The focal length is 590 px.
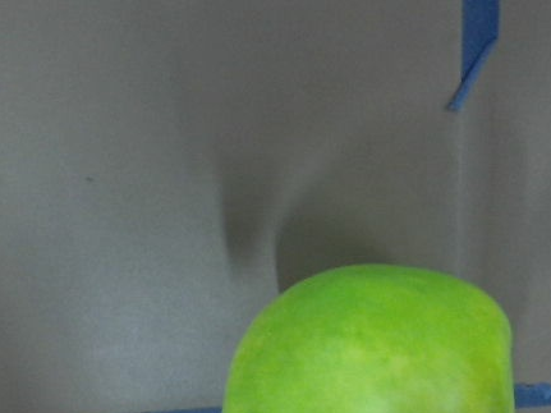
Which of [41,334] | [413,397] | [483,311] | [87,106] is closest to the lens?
[413,397]

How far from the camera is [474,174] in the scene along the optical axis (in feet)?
0.58

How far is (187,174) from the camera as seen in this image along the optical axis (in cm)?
17.9

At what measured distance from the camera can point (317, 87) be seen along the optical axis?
0.17 m

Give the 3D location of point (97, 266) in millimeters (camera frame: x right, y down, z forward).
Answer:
(-56, 19, 188)

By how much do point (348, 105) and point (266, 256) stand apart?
0.05 m

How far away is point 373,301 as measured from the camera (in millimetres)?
138

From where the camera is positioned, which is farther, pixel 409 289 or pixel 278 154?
pixel 278 154

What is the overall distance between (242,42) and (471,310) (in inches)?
3.71

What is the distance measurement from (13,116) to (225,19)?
0.07 m

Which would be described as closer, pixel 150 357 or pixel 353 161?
pixel 353 161

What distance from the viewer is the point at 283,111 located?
0.17 meters

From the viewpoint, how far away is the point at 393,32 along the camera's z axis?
165mm

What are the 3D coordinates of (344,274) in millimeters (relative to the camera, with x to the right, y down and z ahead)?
(18, 18, 154)

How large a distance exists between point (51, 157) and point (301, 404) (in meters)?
0.10

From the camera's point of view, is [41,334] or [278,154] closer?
[278,154]

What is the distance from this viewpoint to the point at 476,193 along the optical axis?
0.18 m

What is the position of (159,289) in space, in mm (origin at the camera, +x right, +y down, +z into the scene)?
(-37, 27, 190)

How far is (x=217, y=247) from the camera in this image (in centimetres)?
18.5

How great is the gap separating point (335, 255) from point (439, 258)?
3.2cm

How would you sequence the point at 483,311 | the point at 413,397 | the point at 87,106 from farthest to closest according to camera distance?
the point at 87,106 > the point at 483,311 > the point at 413,397

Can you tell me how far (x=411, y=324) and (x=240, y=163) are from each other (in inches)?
2.82

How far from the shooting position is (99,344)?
197 millimetres
